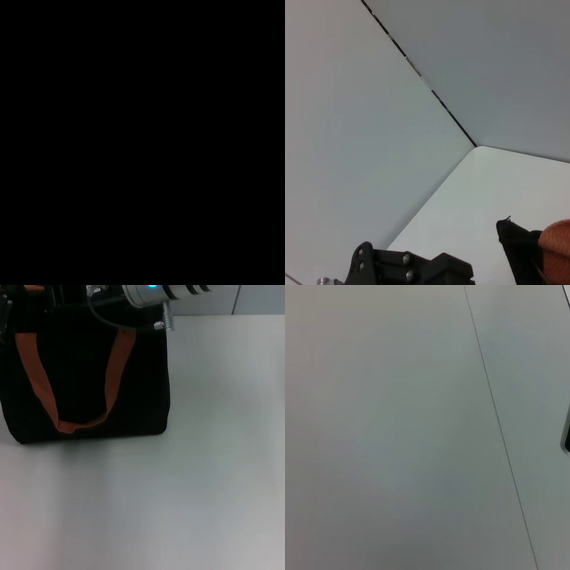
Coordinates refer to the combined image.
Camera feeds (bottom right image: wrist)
As seen in the photo, which lies farther from the camera: the spot at pixel column 514, row 506 or the spot at pixel column 297, row 302? the spot at pixel column 514, row 506
What's farther from the viewpoint: the spot at pixel column 399, row 486 or the spot at pixel column 433, row 326? the spot at pixel column 433, row 326
Estimate the distance from the camera to the spot at pixel column 392, row 474. I need it in mm. around 444 mm
